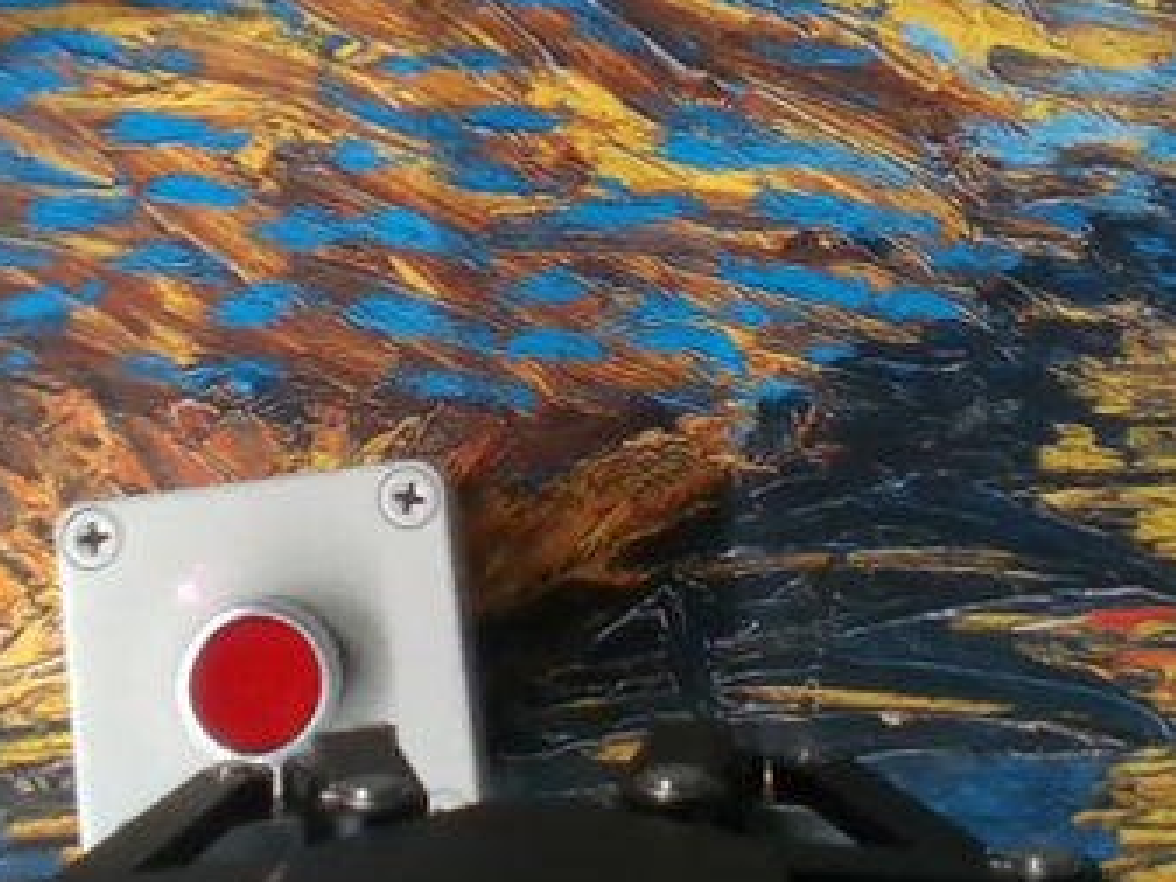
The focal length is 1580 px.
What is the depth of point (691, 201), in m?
0.391
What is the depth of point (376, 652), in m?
0.296
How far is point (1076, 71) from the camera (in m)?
0.396
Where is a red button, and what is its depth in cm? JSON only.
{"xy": [257, 673], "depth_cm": 28.4}
